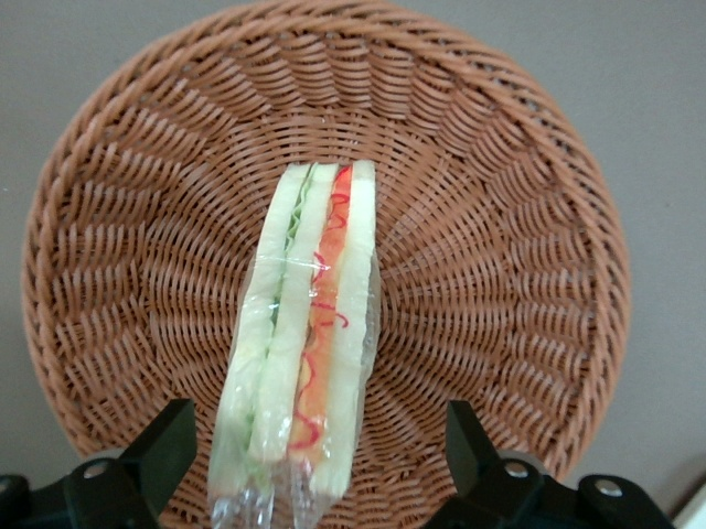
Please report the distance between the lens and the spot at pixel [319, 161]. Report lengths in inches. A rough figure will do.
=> 9 inches.
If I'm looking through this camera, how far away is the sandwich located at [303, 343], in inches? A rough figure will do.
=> 6 inches.
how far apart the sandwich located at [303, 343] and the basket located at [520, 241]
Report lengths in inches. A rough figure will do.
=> 5 inches.
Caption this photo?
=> A plastic-wrapped sandwich lies in a round wicker basket below a black gripper.
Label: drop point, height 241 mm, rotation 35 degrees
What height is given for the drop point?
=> 241 mm
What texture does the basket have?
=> Woven wicker
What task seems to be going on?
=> The gripper seems to be picking up or placing a wrapped item in a round container.
